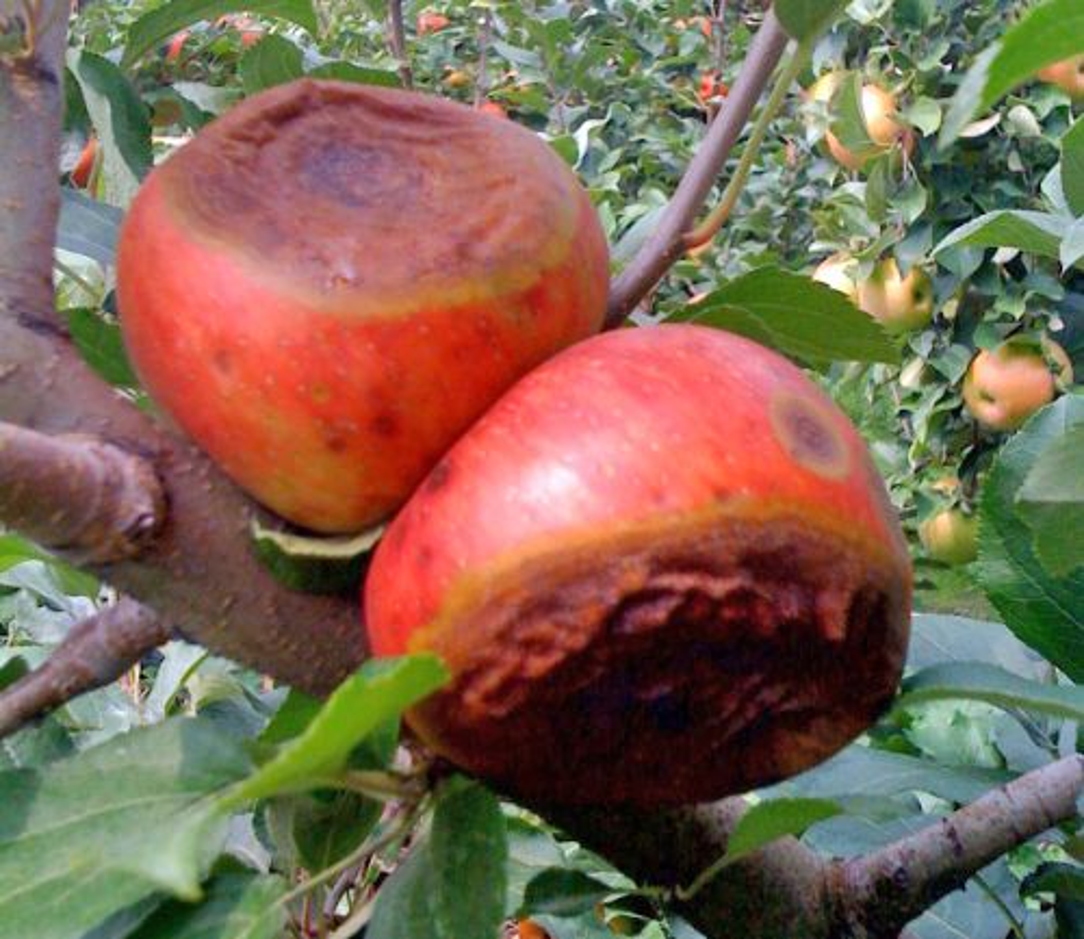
Input: Depth reading at the surface at 378,348?
(A) 315 mm
(B) 1303 mm
(C) 641 mm
(D) 155 mm
Output: A
Input: Which is closer: the apple at 647,577, the small yellow apple at 1013,382?
(A) the apple
(B) the small yellow apple
Output: A
Input: What depth does the camera see the cluster of apples at 514,452 at?
(A) 171 mm
(B) 1000 mm
(C) 555 mm
(D) 308 mm
Output: D
Input: Based on this photo, what's the distance between the cluster of apples at 514,452 and the apple at 647,577?
(A) 46 mm
(B) 27 mm
(C) 16 mm
(D) 79 mm
Output: B
Input: how far away is the surface at 358,371 from the camera in this shot
(A) 315 mm
(B) 193 mm
Output: A
Input: Now determine: the surface at 280,575 or the surface at 1041,120, which is farther from the camera?
(A) the surface at 280,575
(B) the surface at 1041,120
Output: B
